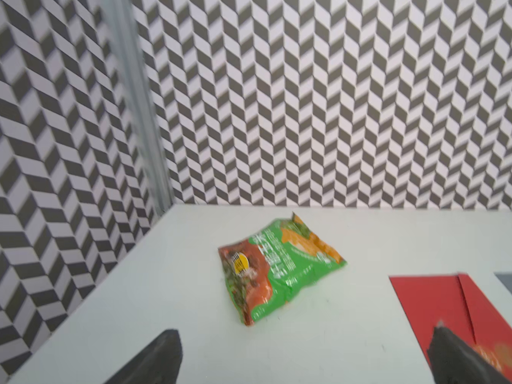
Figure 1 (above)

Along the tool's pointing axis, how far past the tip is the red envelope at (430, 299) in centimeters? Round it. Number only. 17
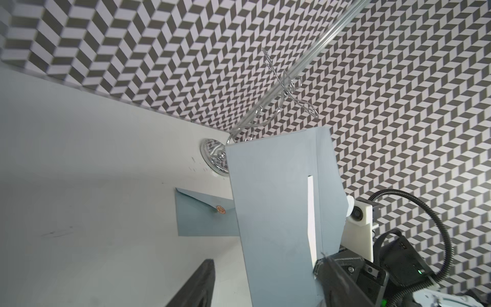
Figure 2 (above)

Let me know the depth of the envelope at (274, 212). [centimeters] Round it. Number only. 17
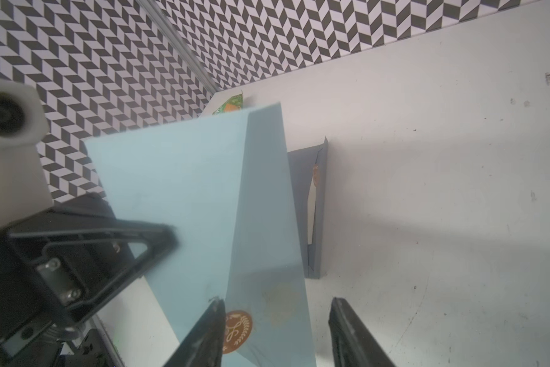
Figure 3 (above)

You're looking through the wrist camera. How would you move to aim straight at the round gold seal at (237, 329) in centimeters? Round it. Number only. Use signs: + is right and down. [-2, 3]
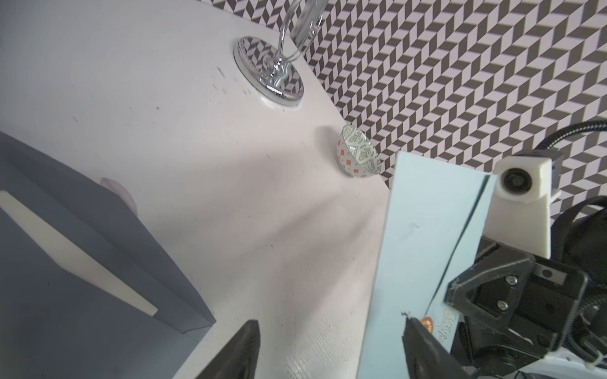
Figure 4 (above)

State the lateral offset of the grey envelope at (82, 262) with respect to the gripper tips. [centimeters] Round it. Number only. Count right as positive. -19
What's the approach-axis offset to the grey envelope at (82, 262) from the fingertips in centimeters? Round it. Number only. 7
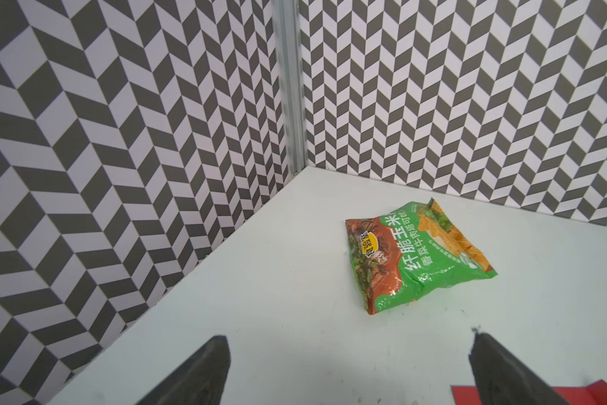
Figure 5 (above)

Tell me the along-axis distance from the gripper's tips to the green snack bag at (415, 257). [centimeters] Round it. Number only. 15
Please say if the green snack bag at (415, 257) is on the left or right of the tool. right
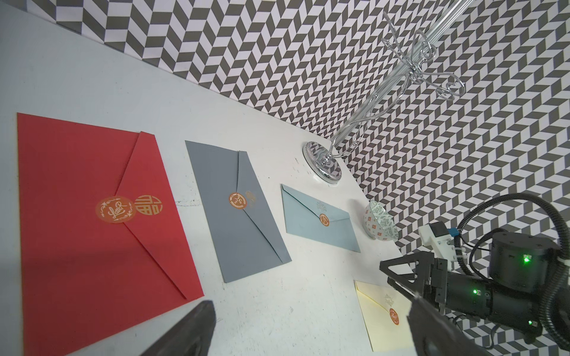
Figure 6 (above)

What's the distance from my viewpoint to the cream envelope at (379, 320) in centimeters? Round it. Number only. 38
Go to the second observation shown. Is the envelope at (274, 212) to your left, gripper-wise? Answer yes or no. no
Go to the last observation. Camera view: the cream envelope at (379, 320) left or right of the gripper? right
